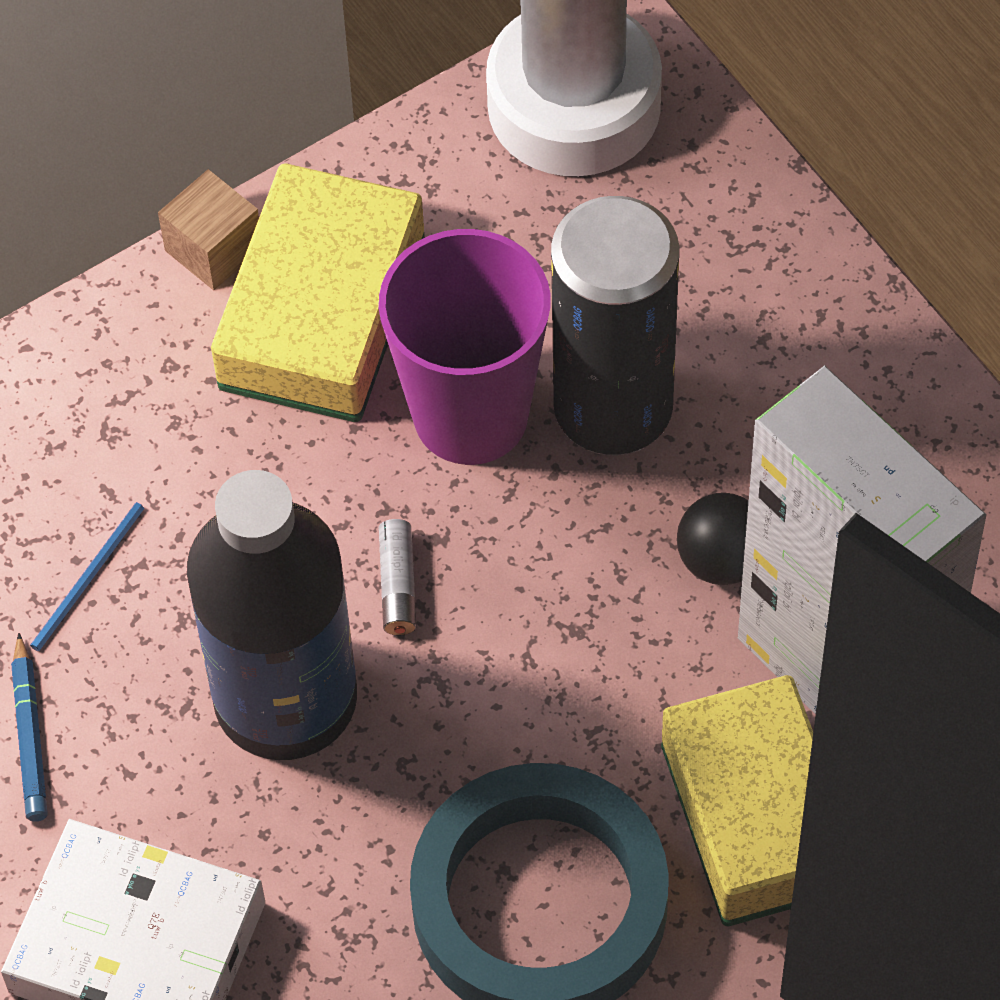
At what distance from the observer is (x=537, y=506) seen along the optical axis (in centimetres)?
159.6

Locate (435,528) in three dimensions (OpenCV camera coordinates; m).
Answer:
(-0.028, 0.012, 1.591)

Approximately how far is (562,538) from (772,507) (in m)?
0.169

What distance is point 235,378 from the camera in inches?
63.49

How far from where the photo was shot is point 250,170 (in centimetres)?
229.4

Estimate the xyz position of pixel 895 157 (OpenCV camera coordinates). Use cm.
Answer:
(29.1, -25.2, 267.5)

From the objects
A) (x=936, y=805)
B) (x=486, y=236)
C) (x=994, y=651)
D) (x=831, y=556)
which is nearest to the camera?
(x=994, y=651)

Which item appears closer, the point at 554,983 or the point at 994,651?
the point at 994,651

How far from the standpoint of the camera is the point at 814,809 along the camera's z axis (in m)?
1.193

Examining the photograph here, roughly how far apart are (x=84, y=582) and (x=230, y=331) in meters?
0.128

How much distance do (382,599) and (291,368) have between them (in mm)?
112

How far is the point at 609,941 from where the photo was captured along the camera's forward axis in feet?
4.822

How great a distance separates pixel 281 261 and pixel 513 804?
0.911ft

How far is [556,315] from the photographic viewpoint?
1532mm

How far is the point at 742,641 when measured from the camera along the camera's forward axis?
1.559 m

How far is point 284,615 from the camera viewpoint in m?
1.433

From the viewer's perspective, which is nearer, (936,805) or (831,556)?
(936,805)
